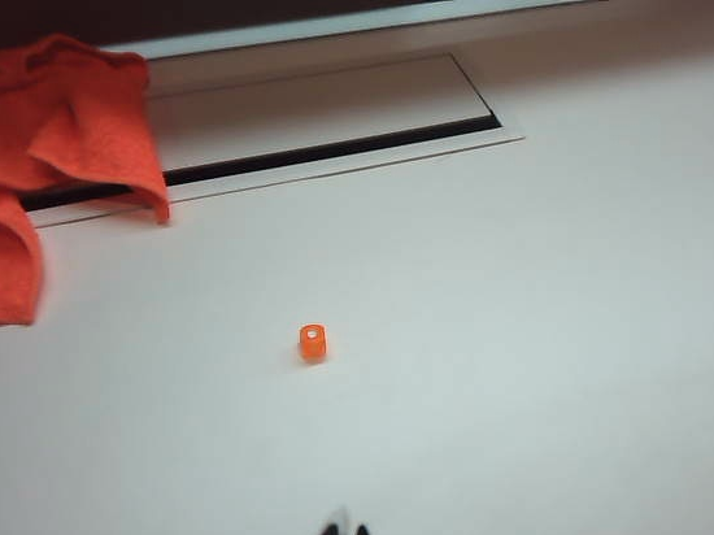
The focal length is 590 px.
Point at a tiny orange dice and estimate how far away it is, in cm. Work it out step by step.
Position in the image: (310, 336)
Edges: (312, 325), (312, 360)
Size in pixels = 360 - 325 = 35 px
Actual size ≈ 1.6 cm
Depth = focal length × actual size / size in pixels = 590 × 1.6 / 35 = 27.0 cm
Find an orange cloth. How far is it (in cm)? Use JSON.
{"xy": [60, 107], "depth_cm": 34.5}
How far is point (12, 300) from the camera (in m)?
0.284
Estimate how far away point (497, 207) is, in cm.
34.7
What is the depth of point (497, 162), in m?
0.370
